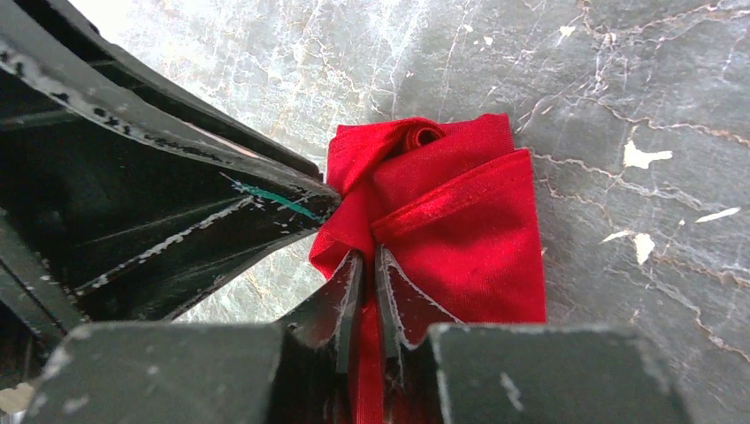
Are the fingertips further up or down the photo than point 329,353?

up

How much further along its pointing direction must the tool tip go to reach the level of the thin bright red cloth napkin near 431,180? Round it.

1 centimetre

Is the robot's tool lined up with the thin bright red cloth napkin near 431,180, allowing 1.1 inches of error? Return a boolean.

false

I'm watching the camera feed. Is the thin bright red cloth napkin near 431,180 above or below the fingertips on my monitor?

above

